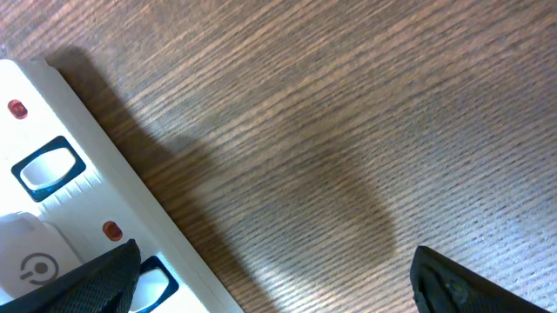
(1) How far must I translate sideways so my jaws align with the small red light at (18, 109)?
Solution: Left 9.0 centimeters.
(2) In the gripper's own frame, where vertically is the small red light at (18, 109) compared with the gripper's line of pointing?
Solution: Up 4.5 centimeters.
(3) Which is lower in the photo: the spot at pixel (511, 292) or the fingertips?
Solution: The spot at pixel (511, 292).
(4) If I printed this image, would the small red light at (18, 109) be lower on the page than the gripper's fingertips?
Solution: No.
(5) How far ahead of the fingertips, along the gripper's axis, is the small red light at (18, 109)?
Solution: 2.3 centimeters.
